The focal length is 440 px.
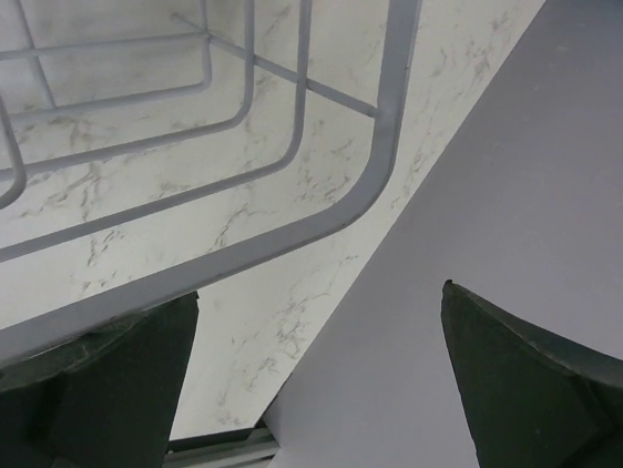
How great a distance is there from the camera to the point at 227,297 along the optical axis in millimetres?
301

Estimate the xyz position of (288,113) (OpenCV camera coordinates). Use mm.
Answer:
(-13, -69, 248)

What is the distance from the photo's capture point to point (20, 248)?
0.193 m

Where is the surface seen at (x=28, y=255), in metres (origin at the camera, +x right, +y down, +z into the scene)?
(-0.131, 0.010, 0.203)

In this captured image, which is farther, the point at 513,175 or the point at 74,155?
the point at 513,175

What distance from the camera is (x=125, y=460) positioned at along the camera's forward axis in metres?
0.098

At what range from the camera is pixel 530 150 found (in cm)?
39.0

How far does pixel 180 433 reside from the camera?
35.4 cm

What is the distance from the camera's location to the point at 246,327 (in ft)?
1.088

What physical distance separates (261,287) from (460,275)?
0.196m

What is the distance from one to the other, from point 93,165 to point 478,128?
356mm

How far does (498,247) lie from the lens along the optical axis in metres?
0.388

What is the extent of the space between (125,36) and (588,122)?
14.48 inches

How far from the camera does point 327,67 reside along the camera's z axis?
24.6 centimetres

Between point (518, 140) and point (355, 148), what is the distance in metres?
0.195

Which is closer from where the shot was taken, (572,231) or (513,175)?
(572,231)

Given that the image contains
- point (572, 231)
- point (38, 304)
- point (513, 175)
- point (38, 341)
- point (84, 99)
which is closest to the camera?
point (38, 341)

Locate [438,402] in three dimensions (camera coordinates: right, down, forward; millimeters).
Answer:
(116, 153, 391)

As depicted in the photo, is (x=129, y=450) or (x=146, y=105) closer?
(x=129, y=450)

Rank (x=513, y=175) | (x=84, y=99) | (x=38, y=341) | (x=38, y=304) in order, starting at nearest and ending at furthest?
1. (x=38, y=341)
2. (x=84, y=99)
3. (x=38, y=304)
4. (x=513, y=175)

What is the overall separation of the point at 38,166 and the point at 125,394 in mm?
130

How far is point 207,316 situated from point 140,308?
19.8 cm

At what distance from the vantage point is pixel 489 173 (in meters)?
0.408
